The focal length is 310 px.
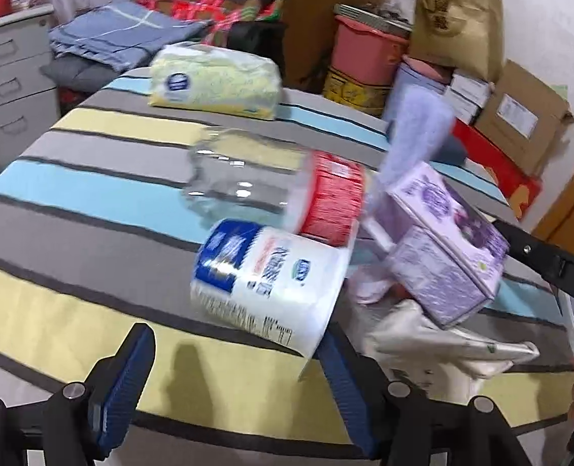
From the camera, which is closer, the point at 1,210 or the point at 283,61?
the point at 1,210

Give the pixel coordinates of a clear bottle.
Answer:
[242,184]

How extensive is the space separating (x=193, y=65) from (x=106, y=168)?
13.8 cm

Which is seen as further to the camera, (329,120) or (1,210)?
(329,120)

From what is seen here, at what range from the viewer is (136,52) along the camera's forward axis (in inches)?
17.85

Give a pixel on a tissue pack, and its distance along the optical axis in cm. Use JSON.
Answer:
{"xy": [214, 80], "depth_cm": 26.9}

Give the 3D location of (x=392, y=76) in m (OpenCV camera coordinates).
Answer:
(0.378, -0.534, 0.935)

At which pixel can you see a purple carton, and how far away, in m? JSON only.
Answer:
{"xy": [441, 246], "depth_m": 0.121}

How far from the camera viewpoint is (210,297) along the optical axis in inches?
4.89

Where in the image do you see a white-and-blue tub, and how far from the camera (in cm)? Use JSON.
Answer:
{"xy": [269, 282], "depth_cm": 11.9}

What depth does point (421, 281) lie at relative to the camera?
0.131 metres

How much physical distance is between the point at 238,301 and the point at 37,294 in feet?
0.354

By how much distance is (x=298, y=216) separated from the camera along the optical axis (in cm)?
16.7

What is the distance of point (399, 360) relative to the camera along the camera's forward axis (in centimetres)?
14.7

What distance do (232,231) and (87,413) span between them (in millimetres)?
92

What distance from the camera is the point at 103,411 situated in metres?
0.058

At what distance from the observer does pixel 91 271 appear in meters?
0.140

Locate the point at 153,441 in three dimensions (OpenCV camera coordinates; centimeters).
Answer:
(-5.1, 8.5, 9.7)

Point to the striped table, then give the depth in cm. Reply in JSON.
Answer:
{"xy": [39, 307], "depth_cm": 11.6}

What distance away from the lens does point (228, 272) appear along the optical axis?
12.2 cm

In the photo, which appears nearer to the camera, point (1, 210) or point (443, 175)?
point (1, 210)

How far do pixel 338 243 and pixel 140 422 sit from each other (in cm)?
13.3
